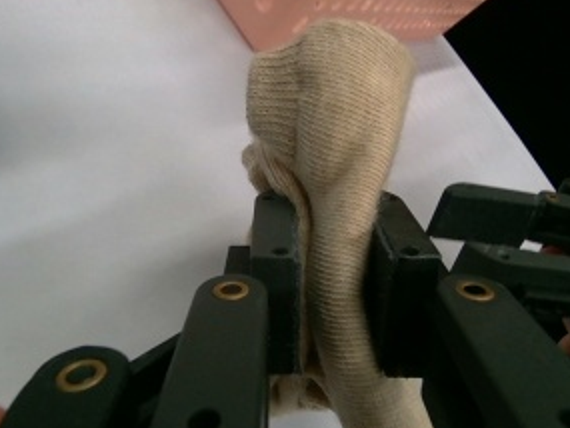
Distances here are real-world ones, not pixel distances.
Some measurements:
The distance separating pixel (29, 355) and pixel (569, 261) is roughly 14 cm.
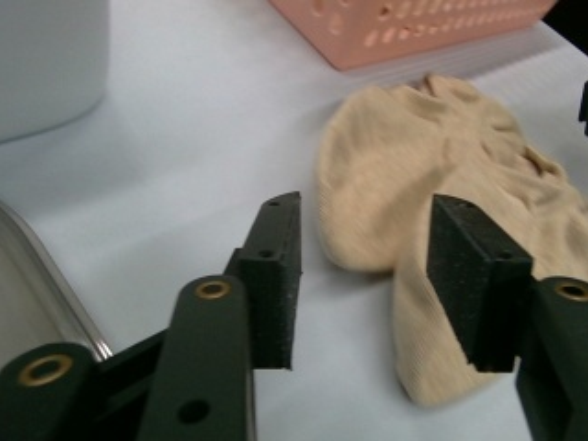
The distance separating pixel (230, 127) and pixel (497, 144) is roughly 14 cm.
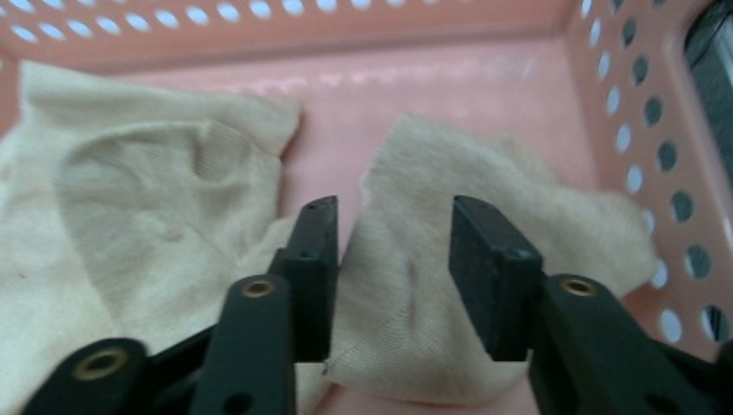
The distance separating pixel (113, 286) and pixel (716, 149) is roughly 19 cm.
